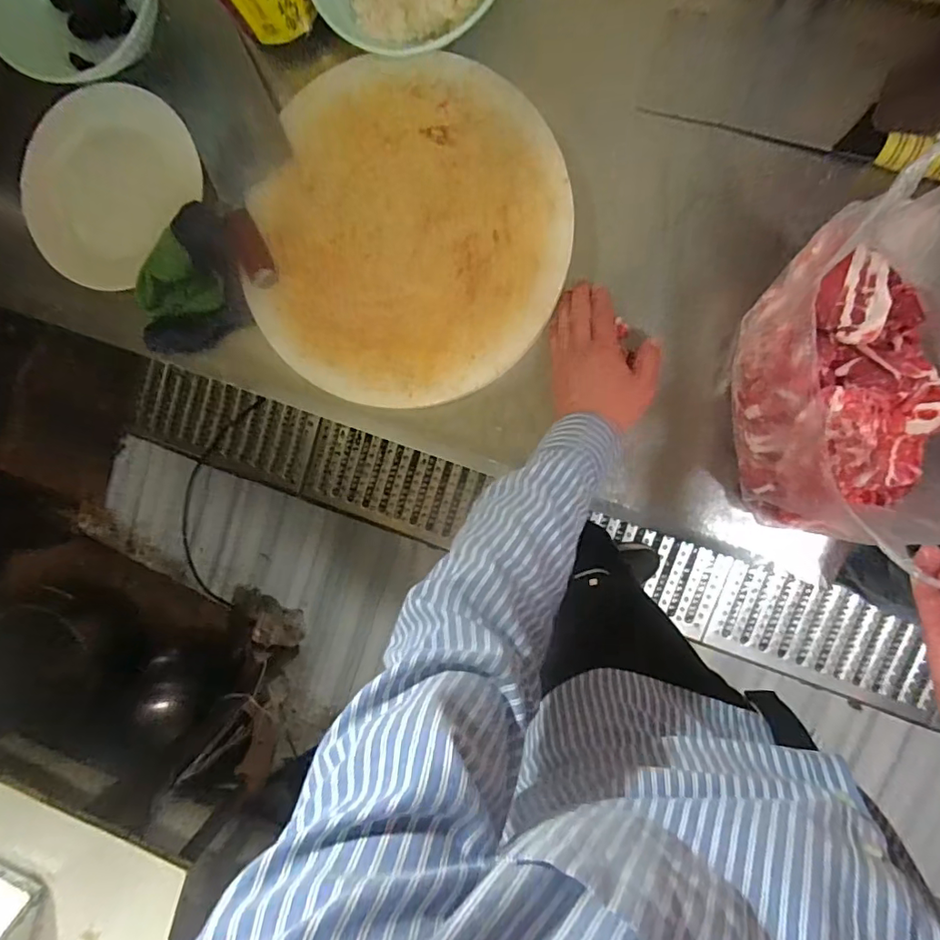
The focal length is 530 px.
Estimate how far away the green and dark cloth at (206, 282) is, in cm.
65.2
